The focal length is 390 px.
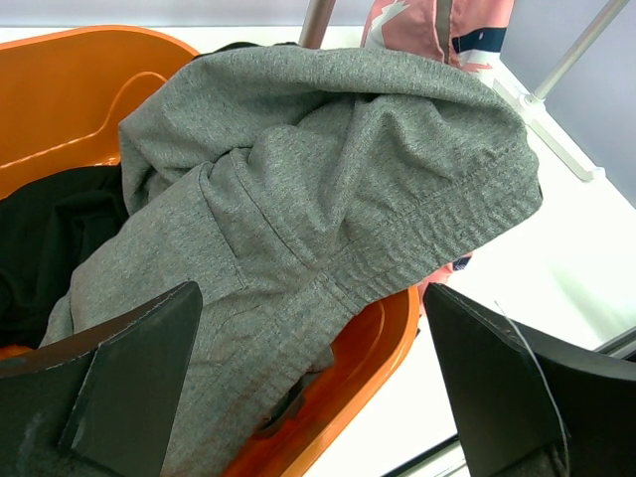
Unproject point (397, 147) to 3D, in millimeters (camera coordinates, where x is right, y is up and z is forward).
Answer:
(46, 55, 227)

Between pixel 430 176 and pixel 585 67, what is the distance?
0.798 meters

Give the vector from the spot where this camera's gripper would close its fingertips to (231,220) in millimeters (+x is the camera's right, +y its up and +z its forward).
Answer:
(-50, 32, 78)

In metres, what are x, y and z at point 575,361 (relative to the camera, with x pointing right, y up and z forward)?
(0.050, -0.023, 0.074)

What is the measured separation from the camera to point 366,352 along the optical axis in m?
0.310

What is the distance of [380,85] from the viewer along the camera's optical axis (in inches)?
8.57

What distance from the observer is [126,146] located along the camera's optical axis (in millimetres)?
294

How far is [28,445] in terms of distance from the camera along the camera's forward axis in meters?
0.063

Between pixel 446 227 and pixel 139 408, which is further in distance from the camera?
pixel 446 227

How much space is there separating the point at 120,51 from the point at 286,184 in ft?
0.836

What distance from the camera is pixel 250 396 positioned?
0.882 feet

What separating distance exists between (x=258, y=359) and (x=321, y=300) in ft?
0.197

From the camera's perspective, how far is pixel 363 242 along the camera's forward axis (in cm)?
26.1

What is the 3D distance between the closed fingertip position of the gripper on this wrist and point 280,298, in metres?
0.124

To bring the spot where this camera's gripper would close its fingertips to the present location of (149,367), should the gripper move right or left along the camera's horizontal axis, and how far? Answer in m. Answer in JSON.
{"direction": "left", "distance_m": 0.044}

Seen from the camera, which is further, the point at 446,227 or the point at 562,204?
the point at 562,204

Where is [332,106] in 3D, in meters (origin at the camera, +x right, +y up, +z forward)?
(0.008, 0.086, 0.245)

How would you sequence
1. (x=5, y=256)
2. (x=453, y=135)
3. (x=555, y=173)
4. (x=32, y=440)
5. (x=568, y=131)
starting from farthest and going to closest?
(x=568, y=131)
(x=555, y=173)
(x=5, y=256)
(x=453, y=135)
(x=32, y=440)

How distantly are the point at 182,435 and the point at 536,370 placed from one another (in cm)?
24.0

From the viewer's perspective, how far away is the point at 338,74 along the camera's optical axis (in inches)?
8.77

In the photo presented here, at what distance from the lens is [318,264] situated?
10.08 inches

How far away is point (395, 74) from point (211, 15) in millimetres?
591

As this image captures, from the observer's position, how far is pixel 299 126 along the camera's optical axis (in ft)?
0.834

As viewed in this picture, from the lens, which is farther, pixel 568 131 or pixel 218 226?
pixel 568 131

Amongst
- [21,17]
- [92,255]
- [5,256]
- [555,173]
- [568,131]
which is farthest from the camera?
[568,131]

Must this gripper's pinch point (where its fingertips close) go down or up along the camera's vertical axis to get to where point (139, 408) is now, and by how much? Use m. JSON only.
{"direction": "down", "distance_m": 0.023}

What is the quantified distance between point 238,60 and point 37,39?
0.206 meters
